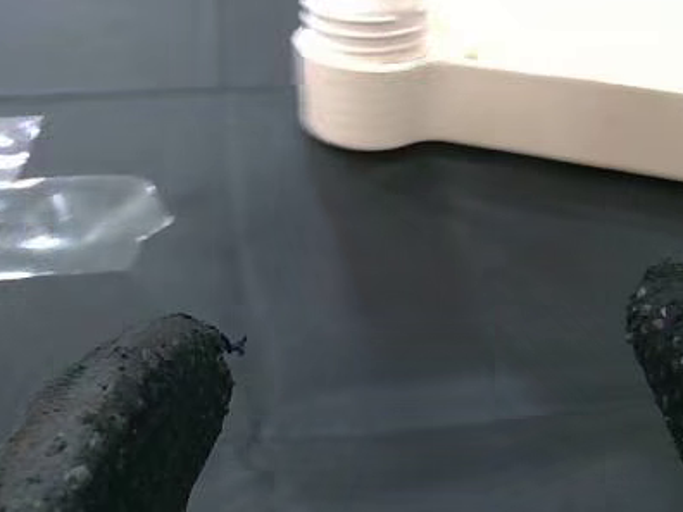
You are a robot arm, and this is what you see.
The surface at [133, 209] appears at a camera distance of 0.260 metres.
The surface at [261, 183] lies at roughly 0.276 metres from the camera.
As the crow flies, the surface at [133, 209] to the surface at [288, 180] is 0.059 metres.
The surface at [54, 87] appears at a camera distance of 0.335 metres.
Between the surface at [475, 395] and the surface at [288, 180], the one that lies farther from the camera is the surface at [288, 180].
